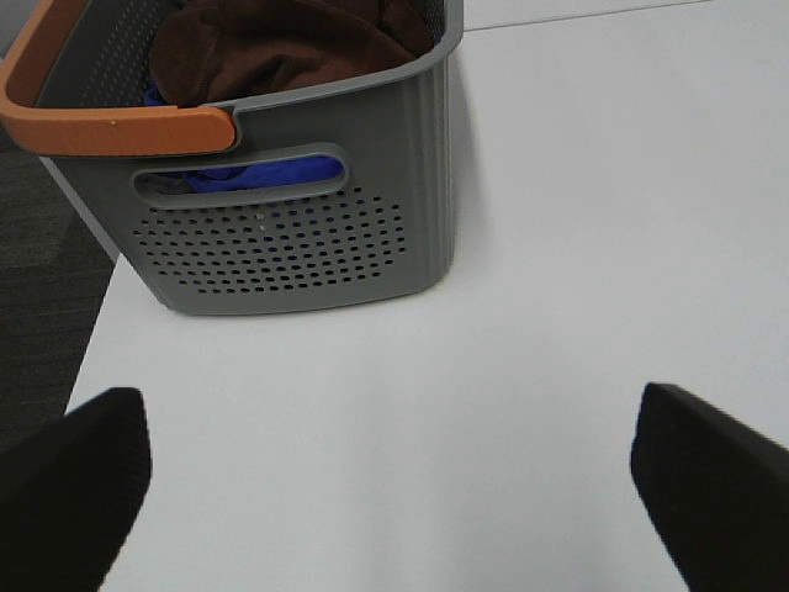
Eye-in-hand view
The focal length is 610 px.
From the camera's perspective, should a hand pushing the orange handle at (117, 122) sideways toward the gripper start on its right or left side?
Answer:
left
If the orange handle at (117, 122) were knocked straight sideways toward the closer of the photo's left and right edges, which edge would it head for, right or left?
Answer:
left
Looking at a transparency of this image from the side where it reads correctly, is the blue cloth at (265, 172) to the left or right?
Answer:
left
